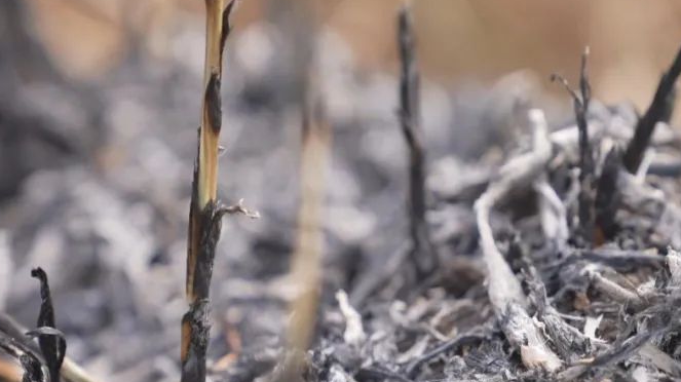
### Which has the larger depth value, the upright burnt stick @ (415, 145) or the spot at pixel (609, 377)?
the upright burnt stick @ (415, 145)

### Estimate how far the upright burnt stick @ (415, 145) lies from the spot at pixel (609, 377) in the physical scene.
10.5 cm

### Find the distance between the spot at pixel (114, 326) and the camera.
39.2 cm

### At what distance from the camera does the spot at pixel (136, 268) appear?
40.7 cm

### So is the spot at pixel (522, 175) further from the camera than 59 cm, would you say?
no

